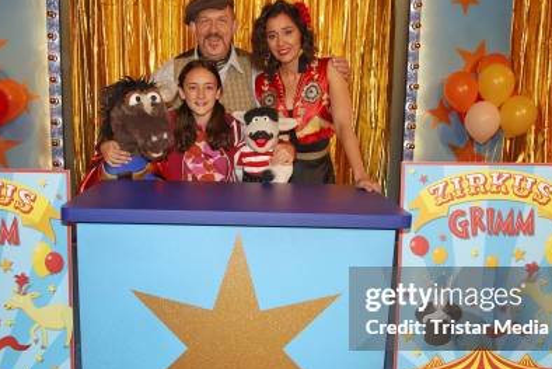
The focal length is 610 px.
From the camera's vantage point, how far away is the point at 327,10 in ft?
16.0

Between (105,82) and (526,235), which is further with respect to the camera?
(105,82)

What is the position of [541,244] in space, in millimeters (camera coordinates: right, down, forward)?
(712, 162, 1642)

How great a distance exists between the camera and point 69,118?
4141 millimetres

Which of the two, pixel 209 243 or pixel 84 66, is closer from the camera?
pixel 209 243

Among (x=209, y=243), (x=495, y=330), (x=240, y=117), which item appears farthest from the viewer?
(x=240, y=117)

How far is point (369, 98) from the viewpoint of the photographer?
4961 mm

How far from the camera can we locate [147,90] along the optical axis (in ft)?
6.81

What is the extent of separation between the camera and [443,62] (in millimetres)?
4176

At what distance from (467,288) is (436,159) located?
271cm

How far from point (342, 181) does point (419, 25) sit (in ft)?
4.72

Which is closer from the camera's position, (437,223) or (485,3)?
(437,223)

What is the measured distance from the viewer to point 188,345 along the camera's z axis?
1428 mm

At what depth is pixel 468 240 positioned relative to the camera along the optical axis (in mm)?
1628

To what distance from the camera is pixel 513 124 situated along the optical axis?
386 cm

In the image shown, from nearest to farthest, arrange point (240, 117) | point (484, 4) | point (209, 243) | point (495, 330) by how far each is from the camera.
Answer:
point (209, 243) < point (495, 330) < point (240, 117) < point (484, 4)

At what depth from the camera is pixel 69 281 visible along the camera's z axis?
59.9 inches

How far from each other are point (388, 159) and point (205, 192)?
3388mm

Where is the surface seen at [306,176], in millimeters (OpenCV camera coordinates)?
(127, -34, 2587)

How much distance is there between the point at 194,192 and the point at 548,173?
3.09 ft

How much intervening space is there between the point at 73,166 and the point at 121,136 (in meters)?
2.49

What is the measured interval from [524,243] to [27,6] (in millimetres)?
3500

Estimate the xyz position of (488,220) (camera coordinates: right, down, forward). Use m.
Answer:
(0.56, 0.10, 1.62)
